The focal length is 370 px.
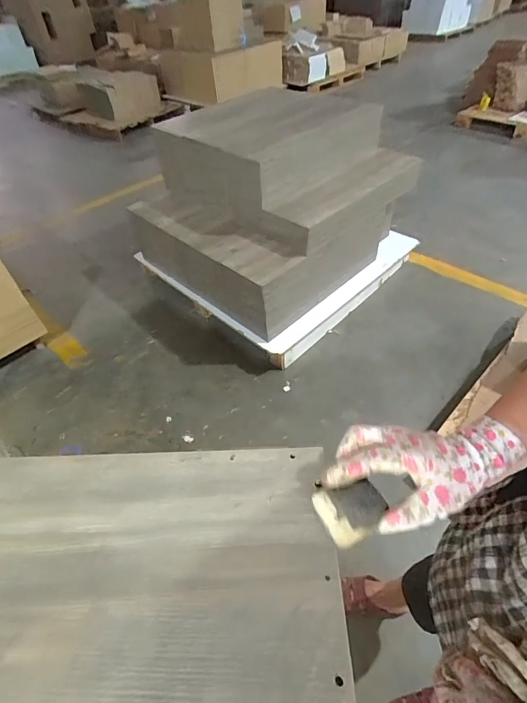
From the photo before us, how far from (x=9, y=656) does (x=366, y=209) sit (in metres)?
1.532

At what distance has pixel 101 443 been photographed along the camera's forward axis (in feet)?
5.241

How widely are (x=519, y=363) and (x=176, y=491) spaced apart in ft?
4.448

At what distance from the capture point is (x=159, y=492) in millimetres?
365

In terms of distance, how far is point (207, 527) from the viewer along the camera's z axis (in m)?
0.339

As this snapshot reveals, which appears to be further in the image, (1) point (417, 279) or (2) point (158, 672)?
(1) point (417, 279)

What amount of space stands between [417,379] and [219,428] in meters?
0.790

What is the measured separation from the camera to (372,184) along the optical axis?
4.776 feet

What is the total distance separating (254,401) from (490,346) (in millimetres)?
982

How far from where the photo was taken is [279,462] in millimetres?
377

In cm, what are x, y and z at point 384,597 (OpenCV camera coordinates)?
(30.2, 61.3, 91.5)

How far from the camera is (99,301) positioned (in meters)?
2.044

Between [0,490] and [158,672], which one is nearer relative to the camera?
[158,672]

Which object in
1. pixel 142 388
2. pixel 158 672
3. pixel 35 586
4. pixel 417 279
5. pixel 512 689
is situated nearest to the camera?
pixel 158 672

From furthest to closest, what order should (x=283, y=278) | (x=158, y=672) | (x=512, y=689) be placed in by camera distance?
(x=283, y=278)
(x=512, y=689)
(x=158, y=672)

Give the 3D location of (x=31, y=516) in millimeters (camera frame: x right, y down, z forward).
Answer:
(-223, 158, 353)

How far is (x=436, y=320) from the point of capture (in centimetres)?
167.8

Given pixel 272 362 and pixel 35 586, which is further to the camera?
pixel 272 362

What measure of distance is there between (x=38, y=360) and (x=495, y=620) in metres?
1.758

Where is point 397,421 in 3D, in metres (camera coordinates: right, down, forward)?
(0.514, 0.270, 1.407)

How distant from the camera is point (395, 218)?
6.358ft

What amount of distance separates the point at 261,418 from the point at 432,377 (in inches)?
26.97

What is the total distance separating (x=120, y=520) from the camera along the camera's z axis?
348 millimetres
